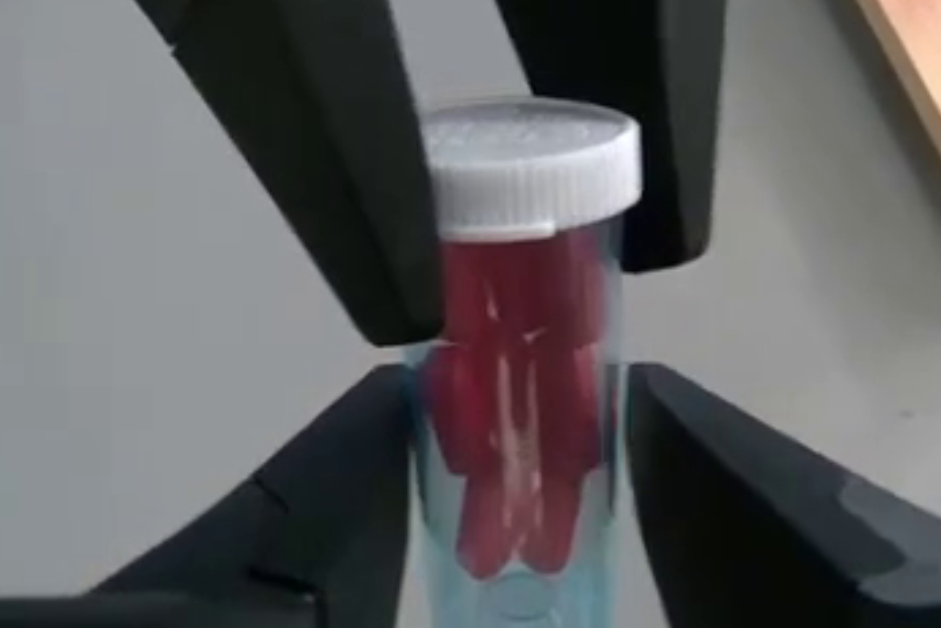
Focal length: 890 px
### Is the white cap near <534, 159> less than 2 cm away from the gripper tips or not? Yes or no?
no

